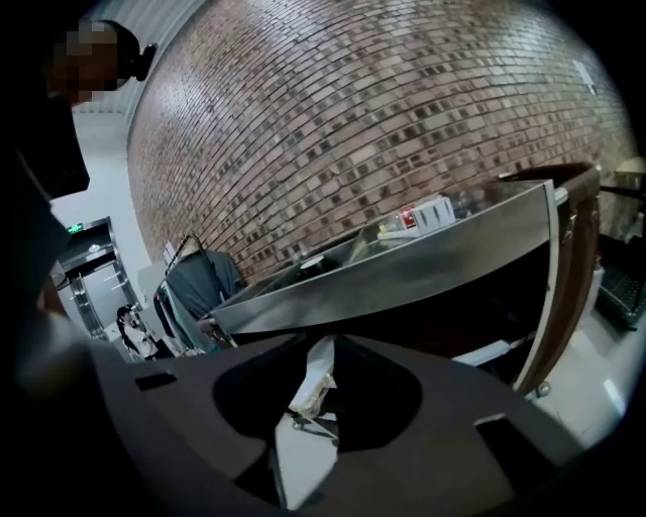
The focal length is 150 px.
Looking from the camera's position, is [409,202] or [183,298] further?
[183,298]

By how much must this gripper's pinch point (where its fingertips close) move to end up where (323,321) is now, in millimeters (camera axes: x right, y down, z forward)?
(7, 48, 124)

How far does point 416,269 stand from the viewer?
0.530ft

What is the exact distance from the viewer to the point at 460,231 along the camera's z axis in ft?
0.434

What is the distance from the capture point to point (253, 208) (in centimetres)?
78.4

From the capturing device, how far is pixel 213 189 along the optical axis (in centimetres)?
83.4

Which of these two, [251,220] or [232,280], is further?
[232,280]

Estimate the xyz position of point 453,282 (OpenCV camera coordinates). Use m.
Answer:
(0.155, 0.029, 0.149)

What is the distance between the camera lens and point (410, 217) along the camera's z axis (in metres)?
0.450

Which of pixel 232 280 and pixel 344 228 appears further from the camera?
pixel 232 280

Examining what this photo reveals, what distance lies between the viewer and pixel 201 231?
1008 mm

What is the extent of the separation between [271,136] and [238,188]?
0.339 metres

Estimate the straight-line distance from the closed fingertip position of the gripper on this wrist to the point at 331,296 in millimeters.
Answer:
106

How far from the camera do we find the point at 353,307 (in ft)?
0.670

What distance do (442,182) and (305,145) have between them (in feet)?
1.985

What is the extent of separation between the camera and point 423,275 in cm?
16.0

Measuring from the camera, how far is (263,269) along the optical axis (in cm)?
90.4

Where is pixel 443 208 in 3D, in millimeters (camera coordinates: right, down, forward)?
(201, -82, 211)

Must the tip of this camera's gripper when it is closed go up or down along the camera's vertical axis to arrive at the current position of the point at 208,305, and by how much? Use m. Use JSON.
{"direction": "down", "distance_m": 0.229}

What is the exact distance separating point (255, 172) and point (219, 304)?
0.785m

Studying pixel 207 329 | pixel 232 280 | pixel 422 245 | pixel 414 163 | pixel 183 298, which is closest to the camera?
pixel 422 245

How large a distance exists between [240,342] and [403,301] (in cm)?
42.4

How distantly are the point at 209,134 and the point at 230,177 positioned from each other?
1.335 feet

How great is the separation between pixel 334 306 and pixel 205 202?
46.92 inches

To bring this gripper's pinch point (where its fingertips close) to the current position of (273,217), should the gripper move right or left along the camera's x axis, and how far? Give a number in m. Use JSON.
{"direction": "left", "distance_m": 0.259}

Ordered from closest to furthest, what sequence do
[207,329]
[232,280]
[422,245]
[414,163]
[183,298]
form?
1. [422,245]
2. [207,329]
3. [414,163]
4. [183,298]
5. [232,280]

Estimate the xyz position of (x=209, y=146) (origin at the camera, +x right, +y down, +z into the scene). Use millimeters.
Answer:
(-759, -736, 738)
